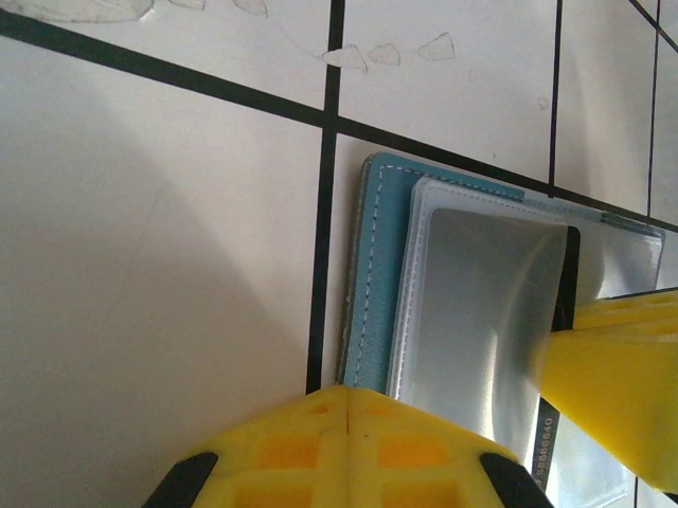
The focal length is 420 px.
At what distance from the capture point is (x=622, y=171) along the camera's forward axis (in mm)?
191

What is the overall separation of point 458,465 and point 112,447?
0.184ft

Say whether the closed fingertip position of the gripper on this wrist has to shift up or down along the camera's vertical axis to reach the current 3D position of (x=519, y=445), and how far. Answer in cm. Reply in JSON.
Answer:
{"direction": "down", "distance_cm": 2.2}

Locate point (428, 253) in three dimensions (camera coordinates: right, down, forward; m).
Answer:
(0.021, -0.001, 0.098)

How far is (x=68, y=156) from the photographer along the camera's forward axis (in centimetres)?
6.5

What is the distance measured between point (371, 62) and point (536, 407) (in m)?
0.11

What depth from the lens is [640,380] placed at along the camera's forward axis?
0.09 metres

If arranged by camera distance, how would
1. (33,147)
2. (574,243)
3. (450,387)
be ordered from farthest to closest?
(574,243), (450,387), (33,147)

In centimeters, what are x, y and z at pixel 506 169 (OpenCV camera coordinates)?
(5.5, -2.8, 13.6)

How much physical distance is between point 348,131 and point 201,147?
35mm

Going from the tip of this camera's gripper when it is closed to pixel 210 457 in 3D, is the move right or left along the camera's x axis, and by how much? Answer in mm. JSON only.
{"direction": "left", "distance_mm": 21}

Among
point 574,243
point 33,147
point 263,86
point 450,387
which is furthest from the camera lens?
point 574,243

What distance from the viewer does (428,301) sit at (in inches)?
3.92

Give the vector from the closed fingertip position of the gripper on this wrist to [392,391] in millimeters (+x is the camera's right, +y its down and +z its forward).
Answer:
(11, -3, 3)

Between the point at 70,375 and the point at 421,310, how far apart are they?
70 millimetres

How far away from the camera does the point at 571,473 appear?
153 mm

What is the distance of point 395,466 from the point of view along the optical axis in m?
0.07

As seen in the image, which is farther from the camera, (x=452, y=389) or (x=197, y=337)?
(x=452, y=389)

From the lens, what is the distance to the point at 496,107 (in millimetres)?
132

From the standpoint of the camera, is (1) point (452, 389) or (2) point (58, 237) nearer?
(2) point (58, 237)

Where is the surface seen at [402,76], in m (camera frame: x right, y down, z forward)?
(0.017, -0.046, 0.107)

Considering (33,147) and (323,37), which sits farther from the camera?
(323,37)

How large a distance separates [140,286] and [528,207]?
0.10 m

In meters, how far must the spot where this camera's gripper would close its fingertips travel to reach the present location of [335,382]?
0.006

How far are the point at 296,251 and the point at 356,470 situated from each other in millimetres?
45

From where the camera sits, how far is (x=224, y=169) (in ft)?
0.26

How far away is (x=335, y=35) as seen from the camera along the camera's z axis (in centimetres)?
9.5
